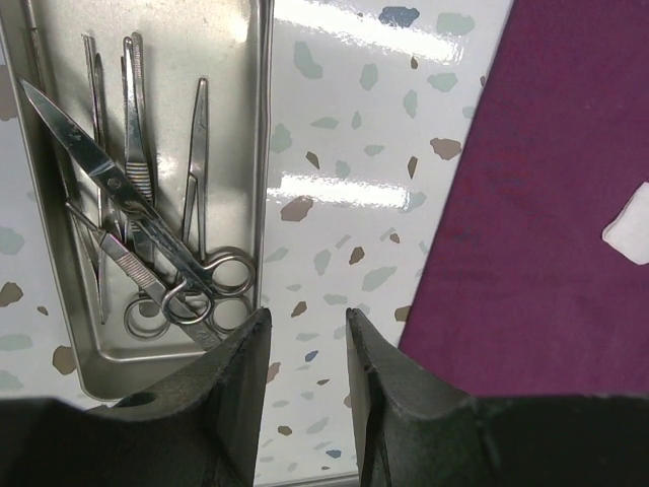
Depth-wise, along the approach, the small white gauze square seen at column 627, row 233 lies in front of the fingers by 4.8 inches.
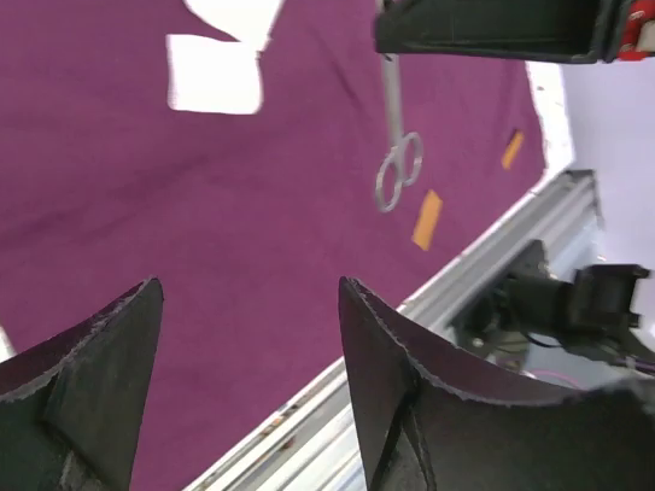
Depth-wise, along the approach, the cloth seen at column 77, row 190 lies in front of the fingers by 4.0 inches.
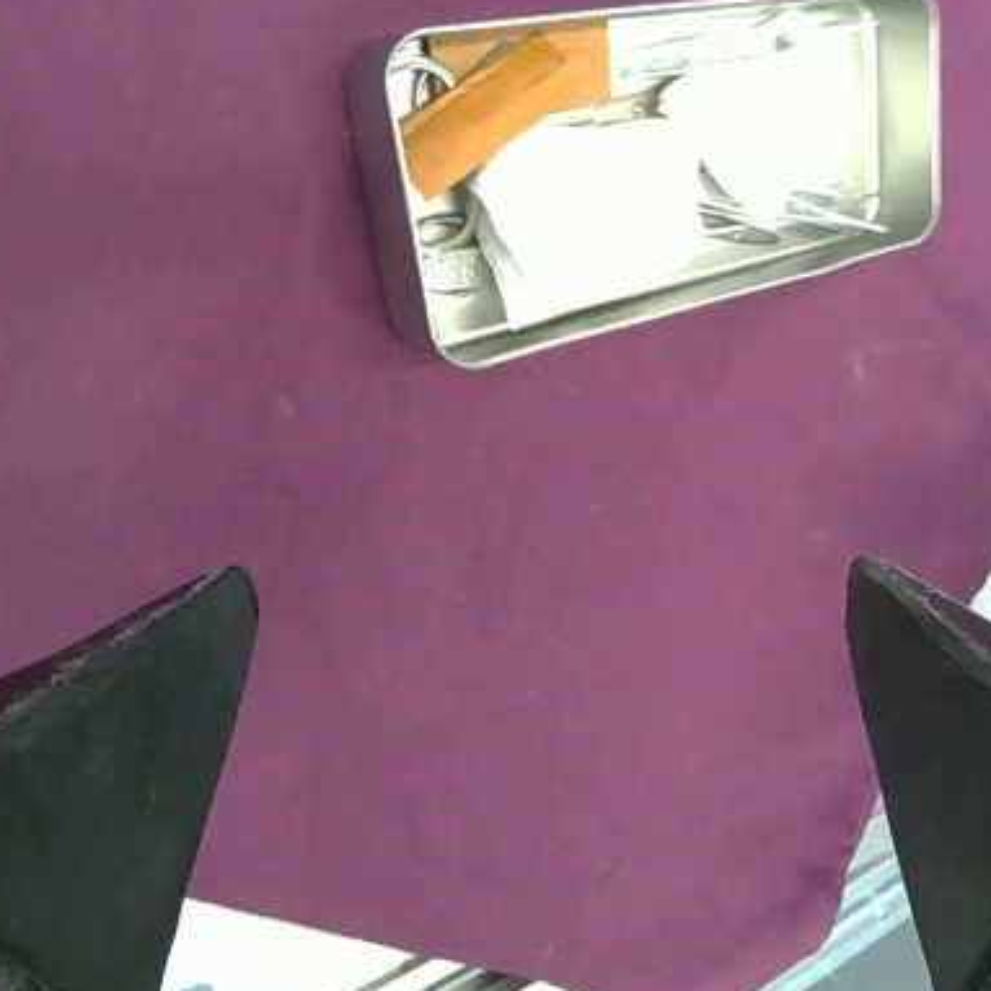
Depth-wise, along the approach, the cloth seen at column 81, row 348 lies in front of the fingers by 3.7 inches.
